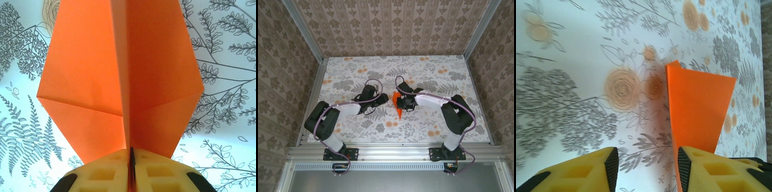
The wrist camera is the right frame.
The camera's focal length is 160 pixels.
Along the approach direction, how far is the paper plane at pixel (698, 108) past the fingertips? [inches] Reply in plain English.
2.7 inches more.
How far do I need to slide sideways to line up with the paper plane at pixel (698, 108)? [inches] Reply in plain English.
Around 2.1 inches right.
